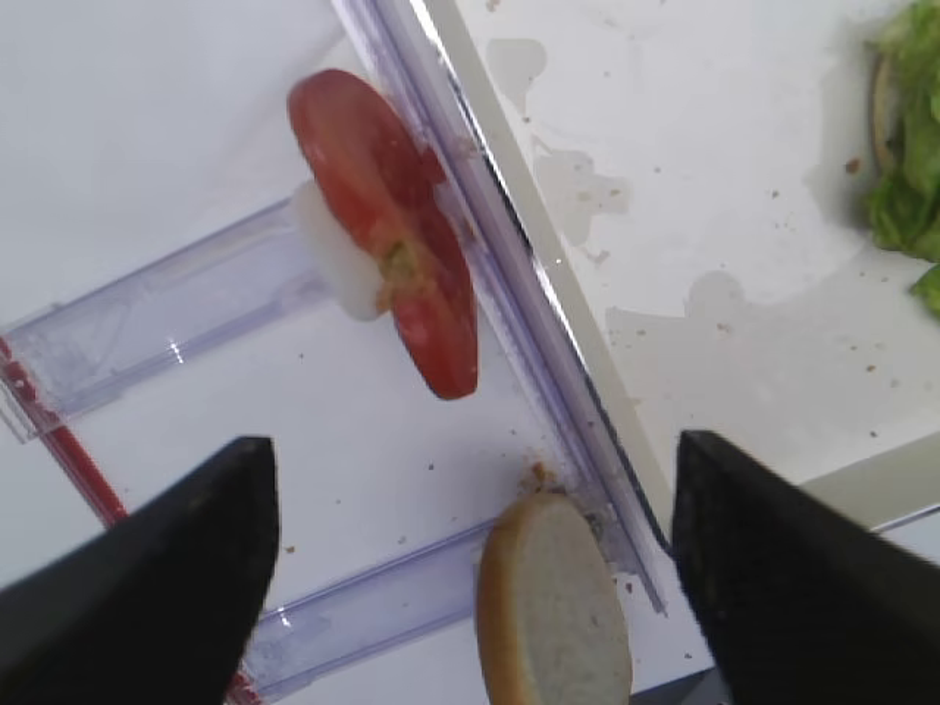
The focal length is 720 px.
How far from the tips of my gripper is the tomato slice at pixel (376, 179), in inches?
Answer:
About 3.6 in.
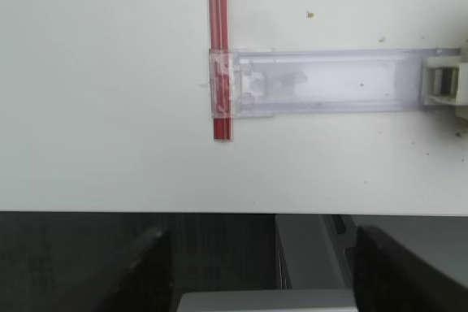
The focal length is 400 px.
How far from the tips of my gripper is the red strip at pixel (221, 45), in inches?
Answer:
About 5.8 in.
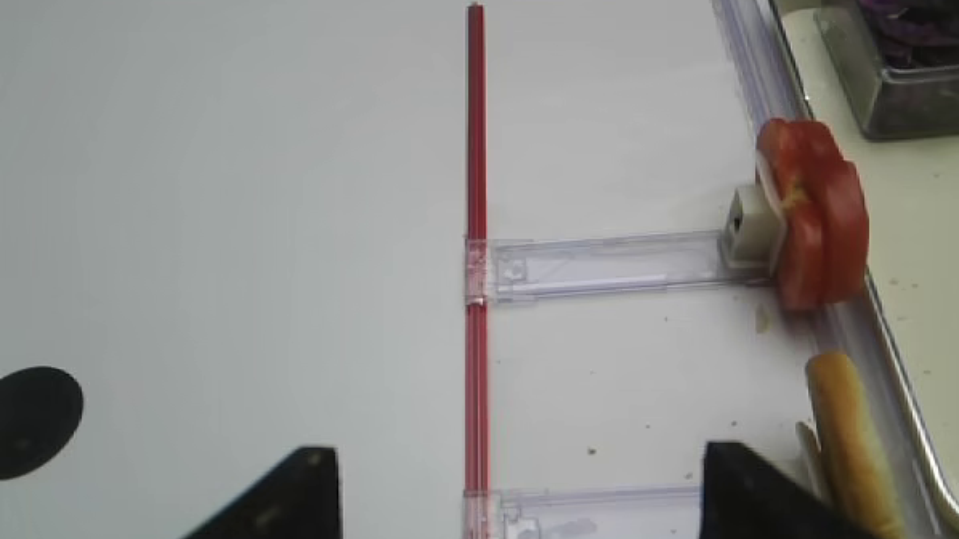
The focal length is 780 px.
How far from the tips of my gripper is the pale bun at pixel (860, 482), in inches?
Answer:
About 6.7 in.
